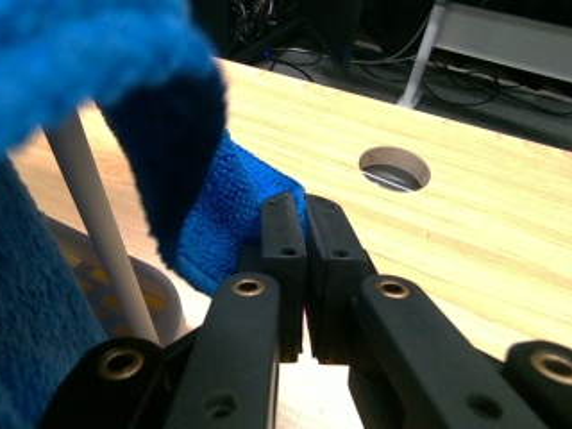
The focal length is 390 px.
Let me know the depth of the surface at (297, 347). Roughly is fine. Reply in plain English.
The estimated depth of the surface at (297, 347) from the camera is 0.08 meters.

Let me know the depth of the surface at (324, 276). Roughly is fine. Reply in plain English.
The estimated depth of the surface at (324, 276) from the camera is 0.08 meters.

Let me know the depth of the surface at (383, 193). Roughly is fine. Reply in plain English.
The estimated depth of the surface at (383, 193) from the camera is 0.26 meters.

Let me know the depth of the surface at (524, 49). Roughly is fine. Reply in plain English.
The estimated depth of the surface at (524, 49) from the camera is 1.26 meters.

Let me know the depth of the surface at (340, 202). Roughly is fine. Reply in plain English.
The estimated depth of the surface at (340, 202) from the camera is 0.25 meters.

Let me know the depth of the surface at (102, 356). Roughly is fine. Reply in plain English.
The estimated depth of the surface at (102, 356) from the camera is 0.06 meters.

